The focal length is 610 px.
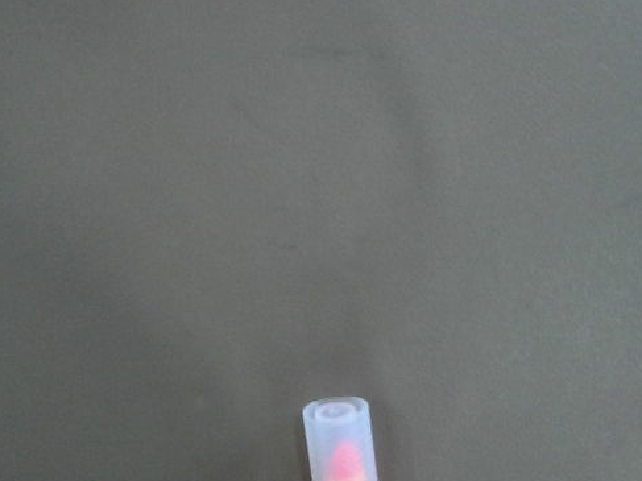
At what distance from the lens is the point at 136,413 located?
5.81 inches

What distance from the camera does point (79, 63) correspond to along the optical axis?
13.9cm

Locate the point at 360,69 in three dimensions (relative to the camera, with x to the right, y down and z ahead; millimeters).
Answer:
(9, -40, 142)

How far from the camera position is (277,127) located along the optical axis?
0.466 feet

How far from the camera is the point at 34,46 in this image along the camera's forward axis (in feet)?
0.452

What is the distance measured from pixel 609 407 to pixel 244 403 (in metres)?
0.090

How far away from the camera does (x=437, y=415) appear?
0.496ft

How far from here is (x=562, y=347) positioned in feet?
0.495

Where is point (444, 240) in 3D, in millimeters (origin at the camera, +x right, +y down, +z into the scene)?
(29, 0, 147)

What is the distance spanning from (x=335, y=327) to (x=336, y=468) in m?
0.032

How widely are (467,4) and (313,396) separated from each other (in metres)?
0.099

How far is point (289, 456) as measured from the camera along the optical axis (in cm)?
15.0

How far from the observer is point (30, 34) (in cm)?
13.7

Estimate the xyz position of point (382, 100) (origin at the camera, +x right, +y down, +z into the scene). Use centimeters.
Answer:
(1.4, -3.2, 14.3)

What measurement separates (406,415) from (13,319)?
9.7 cm

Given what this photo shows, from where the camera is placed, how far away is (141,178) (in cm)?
14.2

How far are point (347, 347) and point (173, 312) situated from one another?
0.139ft

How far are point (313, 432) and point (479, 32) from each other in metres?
0.100
